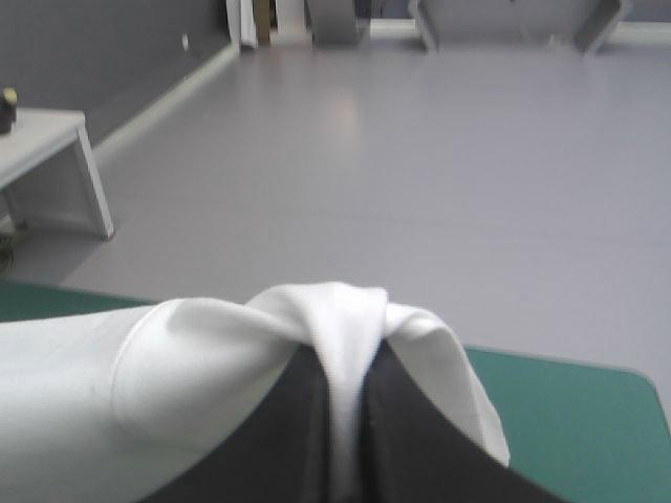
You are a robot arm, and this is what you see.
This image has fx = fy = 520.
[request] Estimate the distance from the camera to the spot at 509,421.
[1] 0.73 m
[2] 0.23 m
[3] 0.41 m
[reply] [1]
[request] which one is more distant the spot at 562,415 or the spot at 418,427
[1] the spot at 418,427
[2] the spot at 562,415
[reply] [2]
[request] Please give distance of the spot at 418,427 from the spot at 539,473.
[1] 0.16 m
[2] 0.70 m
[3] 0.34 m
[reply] [2]
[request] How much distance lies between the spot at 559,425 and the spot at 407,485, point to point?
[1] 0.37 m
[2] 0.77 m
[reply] [2]
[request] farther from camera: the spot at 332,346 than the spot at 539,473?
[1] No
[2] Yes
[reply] [1]
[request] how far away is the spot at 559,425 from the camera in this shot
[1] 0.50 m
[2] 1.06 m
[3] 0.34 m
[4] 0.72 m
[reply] [4]
